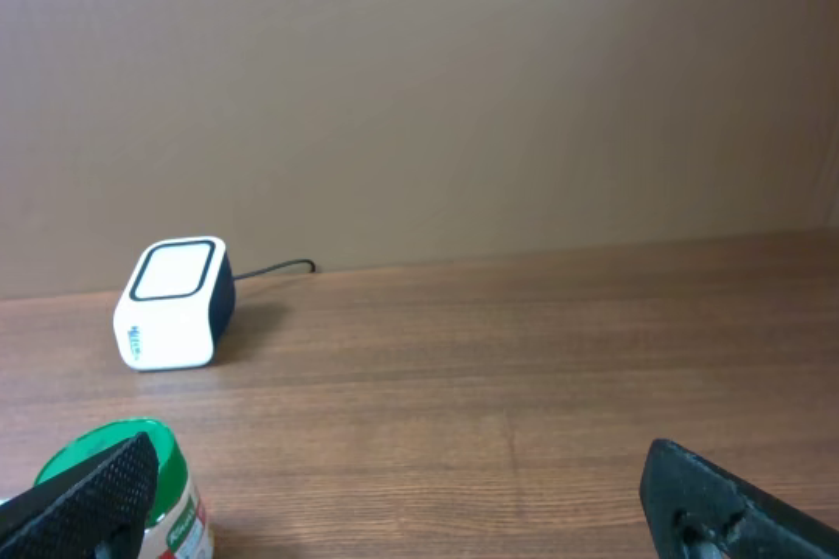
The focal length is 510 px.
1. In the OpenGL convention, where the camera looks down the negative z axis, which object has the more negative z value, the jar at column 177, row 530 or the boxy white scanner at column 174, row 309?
The boxy white scanner
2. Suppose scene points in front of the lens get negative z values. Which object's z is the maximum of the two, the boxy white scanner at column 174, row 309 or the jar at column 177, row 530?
The jar
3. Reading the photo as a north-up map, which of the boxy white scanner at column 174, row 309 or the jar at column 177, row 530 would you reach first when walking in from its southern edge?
The jar
